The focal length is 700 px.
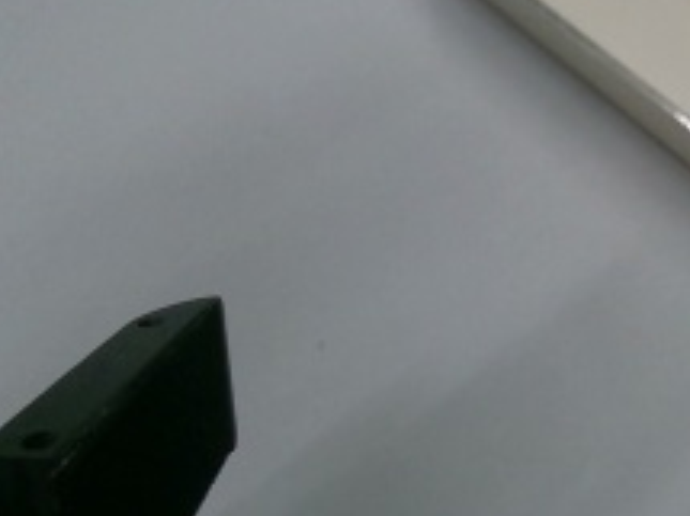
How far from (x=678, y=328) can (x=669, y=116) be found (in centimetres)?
4.6

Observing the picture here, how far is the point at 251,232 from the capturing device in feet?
0.515

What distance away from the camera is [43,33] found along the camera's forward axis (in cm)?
19.2

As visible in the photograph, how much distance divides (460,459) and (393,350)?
0.026m

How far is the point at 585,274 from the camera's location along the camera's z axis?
0.475 feet

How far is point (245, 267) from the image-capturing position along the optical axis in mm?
152

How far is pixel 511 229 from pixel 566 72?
0.050 metres

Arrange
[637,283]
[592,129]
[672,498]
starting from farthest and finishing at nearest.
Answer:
[592,129] > [637,283] > [672,498]

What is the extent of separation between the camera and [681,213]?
150 mm

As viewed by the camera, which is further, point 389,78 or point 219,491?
point 389,78

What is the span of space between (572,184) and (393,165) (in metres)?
0.042

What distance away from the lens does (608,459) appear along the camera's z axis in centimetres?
12.5

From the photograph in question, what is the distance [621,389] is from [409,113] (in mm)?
82

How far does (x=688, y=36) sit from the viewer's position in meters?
0.175

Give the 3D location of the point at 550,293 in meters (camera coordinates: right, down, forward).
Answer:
(0.044, 0.007, 0.143)

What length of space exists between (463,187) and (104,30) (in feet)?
0.337

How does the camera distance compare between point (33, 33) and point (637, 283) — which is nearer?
point (637, 283)

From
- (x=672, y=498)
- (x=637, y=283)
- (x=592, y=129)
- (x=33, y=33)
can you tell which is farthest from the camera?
(x=33, y=33)

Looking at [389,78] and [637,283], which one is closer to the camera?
[637,283]

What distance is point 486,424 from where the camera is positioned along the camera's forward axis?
5.14 inches

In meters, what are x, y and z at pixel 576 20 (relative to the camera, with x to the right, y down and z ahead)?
(0.062, -0.063, 0.180)

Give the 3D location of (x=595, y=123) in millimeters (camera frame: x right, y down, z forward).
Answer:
(61, -33, 165)

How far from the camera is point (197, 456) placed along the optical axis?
0.087 meters
